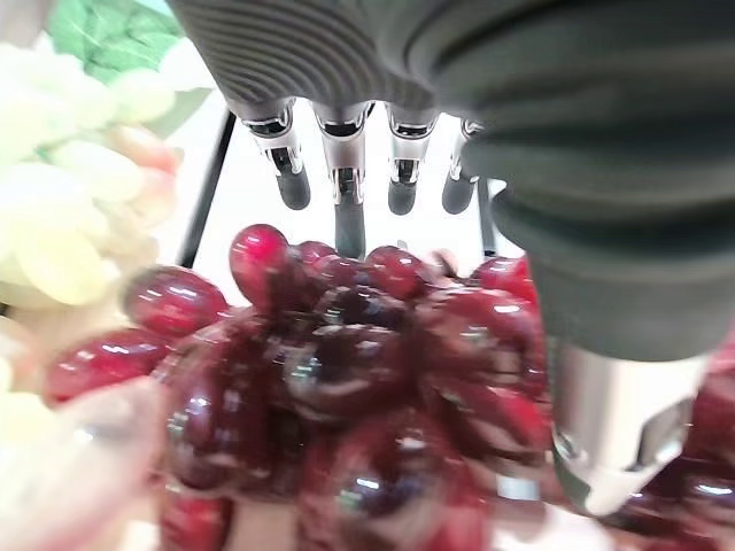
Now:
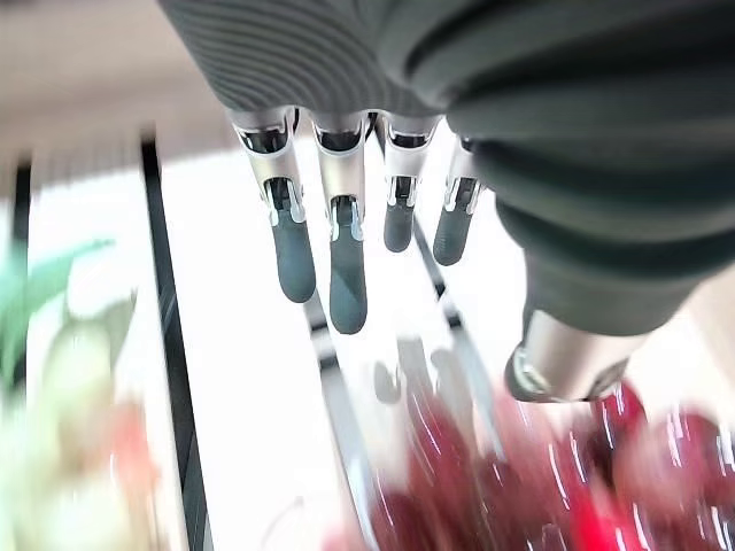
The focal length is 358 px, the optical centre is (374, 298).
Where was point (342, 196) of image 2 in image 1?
moved
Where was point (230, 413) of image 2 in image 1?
[251, 193]
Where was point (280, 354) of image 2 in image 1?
[316, 168]
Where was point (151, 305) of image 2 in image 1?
hidden
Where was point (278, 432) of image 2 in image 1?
[286, 225]
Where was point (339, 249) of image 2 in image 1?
moved
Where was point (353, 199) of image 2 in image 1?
moved
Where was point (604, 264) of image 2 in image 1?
on the gripper
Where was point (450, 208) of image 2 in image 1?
moved
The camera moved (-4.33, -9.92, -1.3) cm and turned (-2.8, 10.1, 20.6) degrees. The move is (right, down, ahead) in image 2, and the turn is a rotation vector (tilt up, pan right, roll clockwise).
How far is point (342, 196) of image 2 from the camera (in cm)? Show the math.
Match in image 1: it moved, so can't triangulate
Depth by eye ≈ 12.9 cm
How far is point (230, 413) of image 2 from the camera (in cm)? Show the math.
Match in image 1: (251, 193)
Lens distortion: small
With the camera's turn undone = (251, 193) rotated by (2.8, -10.1, -20.6) degrees = (137, 231)
Disparity in y = 231 - 413 = -182 px
Pixels from centre = 231 - 298 = -67 px
Depth = (focal length * move down - pixels from centre * move ahead) / disparity = (358 * (-9.92) - (-67) * (-1.3)) / (-182) = (-3551.36 - 87.1) / (-182) = -3638.46 / (-182) = 20.0 cm
